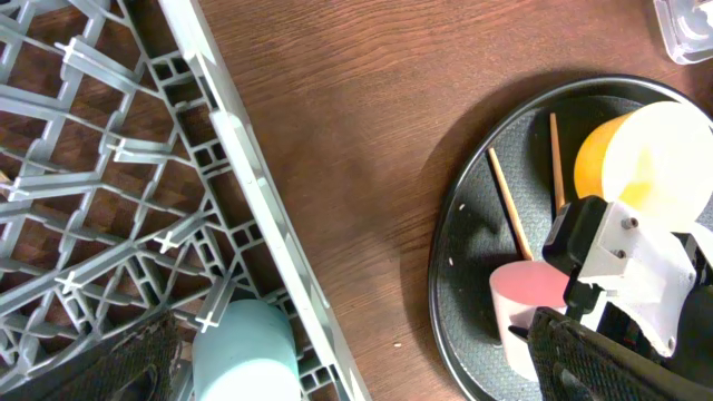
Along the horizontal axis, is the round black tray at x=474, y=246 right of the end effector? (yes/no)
yes
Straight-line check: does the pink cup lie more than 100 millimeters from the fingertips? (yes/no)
yes
